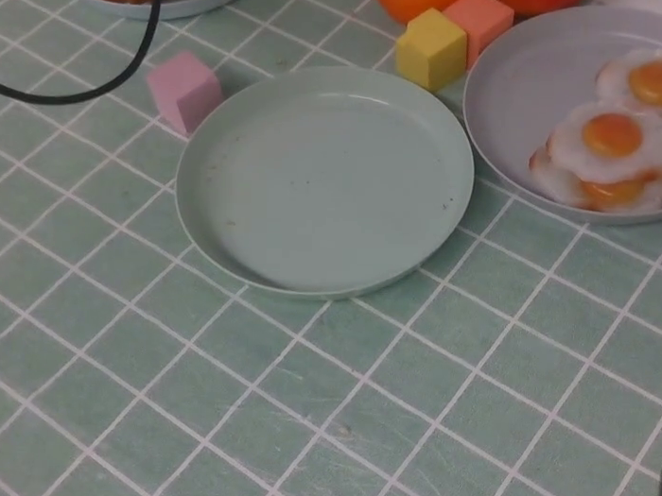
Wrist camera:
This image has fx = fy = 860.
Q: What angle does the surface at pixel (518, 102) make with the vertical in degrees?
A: 84 deg.
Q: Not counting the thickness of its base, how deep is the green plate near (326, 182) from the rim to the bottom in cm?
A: 1.3cm.
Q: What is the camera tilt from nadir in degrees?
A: 38 deg.
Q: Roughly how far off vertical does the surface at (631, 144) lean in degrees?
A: 80 deg.
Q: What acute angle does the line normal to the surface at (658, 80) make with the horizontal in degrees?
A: 88 deg.
